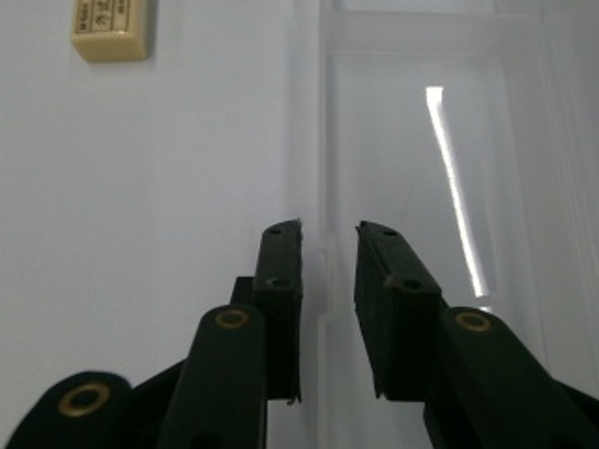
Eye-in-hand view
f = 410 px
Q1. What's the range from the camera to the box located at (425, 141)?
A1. 14.2 cm.

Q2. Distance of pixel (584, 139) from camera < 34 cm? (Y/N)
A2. Y.

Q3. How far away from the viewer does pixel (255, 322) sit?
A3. 6.9 cm.

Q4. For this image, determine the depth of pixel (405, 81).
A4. 14.8 cm.

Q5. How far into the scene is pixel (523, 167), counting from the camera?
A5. 14.0 cm.

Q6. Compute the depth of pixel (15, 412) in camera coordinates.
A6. 11.5 cm.

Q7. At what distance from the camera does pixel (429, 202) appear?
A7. 13.6 cm.

